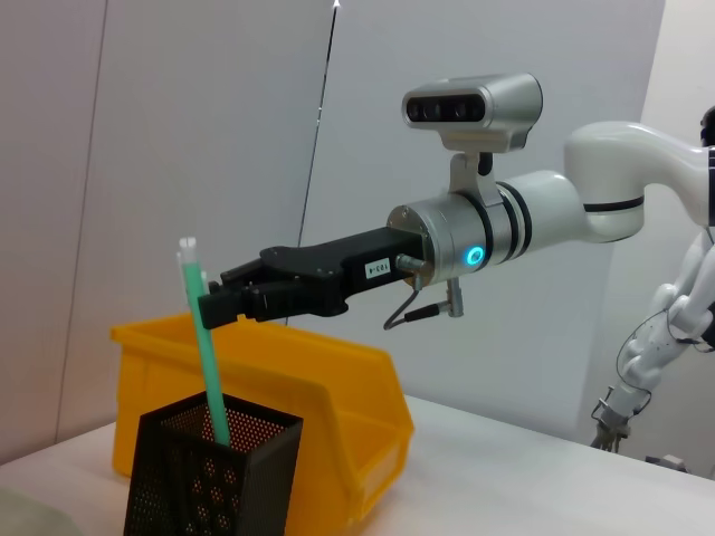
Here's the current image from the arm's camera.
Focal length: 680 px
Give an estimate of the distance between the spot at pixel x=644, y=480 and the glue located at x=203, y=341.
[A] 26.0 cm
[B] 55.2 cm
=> [B]
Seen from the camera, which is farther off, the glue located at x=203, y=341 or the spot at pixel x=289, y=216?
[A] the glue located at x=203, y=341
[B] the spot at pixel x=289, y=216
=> [B]
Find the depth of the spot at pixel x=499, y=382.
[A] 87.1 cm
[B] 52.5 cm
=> [A]
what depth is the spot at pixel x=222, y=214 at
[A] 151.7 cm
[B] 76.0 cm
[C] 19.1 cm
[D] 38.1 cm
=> [B]
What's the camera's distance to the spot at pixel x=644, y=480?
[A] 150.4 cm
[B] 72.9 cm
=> [B]
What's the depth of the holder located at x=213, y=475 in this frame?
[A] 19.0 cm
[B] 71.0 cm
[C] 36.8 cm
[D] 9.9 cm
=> [C]
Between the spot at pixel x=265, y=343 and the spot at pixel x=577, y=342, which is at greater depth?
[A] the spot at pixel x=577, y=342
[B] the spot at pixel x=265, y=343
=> [A]
